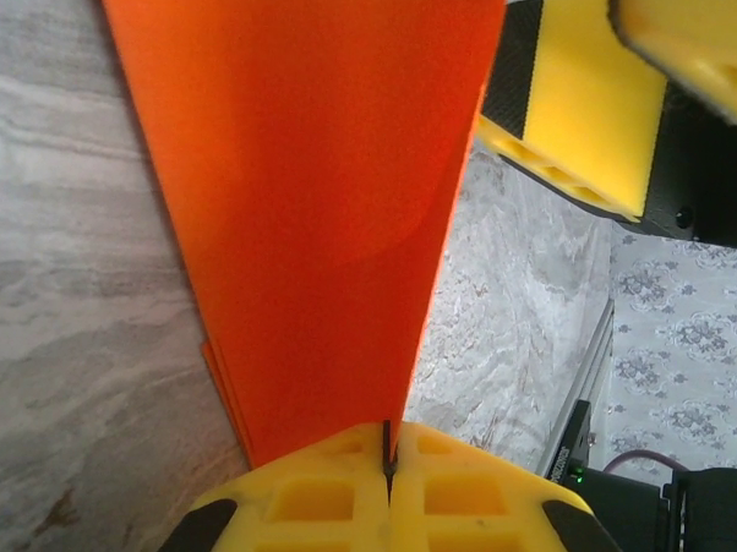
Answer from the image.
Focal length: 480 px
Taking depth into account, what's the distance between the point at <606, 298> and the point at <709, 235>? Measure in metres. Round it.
The distance is about 0.44 m.

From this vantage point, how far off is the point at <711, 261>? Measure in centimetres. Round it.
I'd say 51 cm.

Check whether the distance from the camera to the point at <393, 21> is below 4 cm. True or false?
false

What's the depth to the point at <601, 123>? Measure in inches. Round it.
Depth: 4 in.

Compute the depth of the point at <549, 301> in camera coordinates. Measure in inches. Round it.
Roughly 11 in.

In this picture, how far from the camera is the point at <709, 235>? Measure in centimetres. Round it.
Its depth is about 12 cm.

